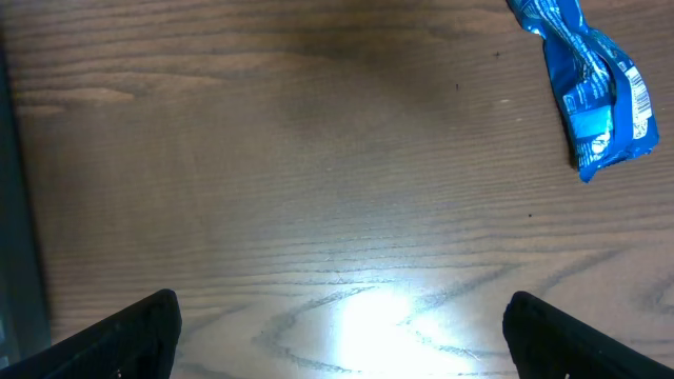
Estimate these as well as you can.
**Question:** Give the depth of the point at (10,73) relative to the camera. (in inches) Round it.
**Answer:** 11 inches

**Question:** For this image, determine the depth of the point at (600,117). (in inches) Round it.
**Answer:** 10 inches

**Question:** Give an estimate of the distance between the point at (615,223) and the point at (490,310). (in inches) Round it.
**Answer:** 5 inches

**Question:** At what distance from the camera does the point at (241,78) appear, in inches? Round it.
**Answer:** 11 inches

**Question:** Looking at this photo, what's the depth of the point at (106,175), in inches? Round it.
**Answer:** 11 inches

